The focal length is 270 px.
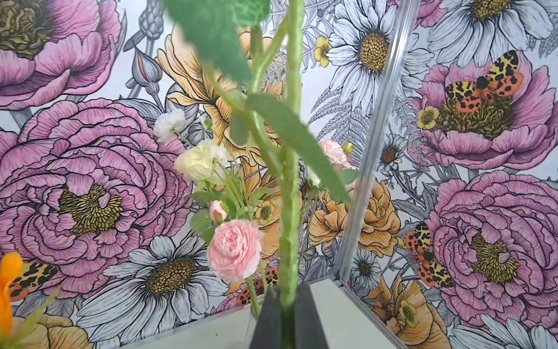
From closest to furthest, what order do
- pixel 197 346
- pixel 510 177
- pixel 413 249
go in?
pixel 510 177, pixel 197 346, pixel 413 249

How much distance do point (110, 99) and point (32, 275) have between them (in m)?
0.32

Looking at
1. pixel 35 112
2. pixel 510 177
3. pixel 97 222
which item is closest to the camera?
pixel 35 112

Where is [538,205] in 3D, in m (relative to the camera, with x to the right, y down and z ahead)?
(0.528, 0.057, 0.548)

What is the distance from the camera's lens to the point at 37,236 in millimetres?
499

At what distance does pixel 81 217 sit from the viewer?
52.3 centimetres

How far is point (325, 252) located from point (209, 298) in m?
0.39

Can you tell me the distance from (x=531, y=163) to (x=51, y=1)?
35.32 inches

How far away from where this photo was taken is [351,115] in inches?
30.98

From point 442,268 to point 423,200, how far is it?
6.48 inches

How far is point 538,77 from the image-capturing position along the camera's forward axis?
52.7 centimetres

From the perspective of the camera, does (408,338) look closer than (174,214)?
No

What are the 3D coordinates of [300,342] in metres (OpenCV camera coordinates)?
(0.005, 0.038, 0.072)

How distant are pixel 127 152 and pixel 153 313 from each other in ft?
1.20

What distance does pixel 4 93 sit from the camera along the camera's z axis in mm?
408

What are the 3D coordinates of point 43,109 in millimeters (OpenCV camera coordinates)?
(-368, -97, 438)

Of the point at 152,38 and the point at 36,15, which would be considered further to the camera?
the point at 152,38

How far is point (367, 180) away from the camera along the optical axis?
2.929 feet

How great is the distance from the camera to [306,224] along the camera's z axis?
0.85 meters

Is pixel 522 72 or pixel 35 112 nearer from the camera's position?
pixel 35 112

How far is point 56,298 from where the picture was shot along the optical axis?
0.55 meters

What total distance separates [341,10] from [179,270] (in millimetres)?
701

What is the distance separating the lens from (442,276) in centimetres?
72.3
